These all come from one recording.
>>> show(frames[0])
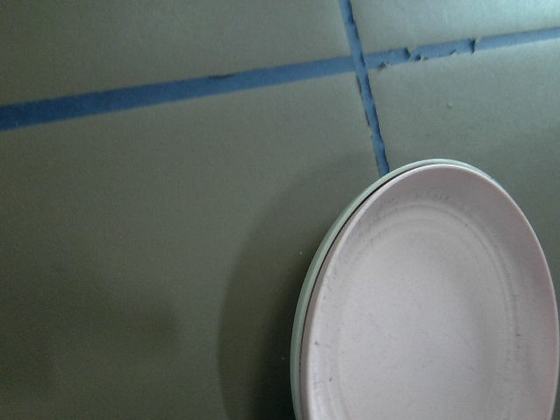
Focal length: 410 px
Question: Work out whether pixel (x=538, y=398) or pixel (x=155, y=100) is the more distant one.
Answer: Pixel (x=538, y=398)

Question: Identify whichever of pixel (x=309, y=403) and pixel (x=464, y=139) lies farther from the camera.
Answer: Pixel (x=464, y=139)

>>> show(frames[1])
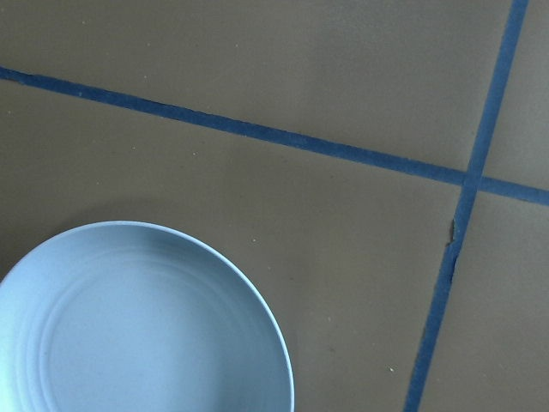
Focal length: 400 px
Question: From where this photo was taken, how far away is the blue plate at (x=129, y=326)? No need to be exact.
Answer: Approximately 29 centimeters

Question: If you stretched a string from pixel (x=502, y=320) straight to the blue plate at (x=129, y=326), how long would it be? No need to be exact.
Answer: Approximately 26 centimeters

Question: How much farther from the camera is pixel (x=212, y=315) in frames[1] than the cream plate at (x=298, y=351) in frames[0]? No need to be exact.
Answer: 8 centimeters

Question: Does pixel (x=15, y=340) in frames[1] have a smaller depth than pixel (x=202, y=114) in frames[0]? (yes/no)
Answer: No

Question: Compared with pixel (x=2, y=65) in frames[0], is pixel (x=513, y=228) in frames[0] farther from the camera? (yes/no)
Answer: Yes

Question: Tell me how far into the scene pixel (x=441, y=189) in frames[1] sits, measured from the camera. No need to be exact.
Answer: Approximately 27 centimeters

